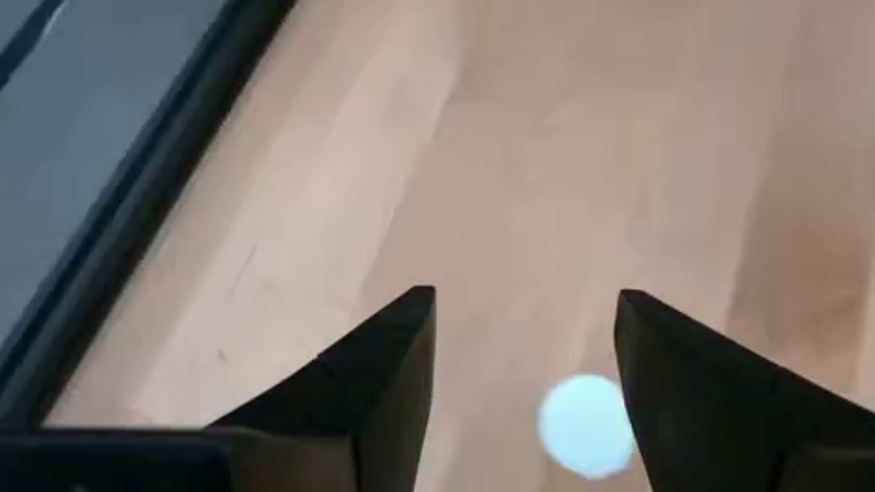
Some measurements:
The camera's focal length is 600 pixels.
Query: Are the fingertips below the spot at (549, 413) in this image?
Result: no
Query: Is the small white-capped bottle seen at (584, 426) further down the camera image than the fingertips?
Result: yes
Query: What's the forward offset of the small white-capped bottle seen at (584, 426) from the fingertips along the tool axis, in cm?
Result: 4.0 centimetres
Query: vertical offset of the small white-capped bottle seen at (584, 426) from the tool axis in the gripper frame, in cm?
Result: 5.6 centimetres down
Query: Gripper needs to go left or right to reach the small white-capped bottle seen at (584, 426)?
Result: right
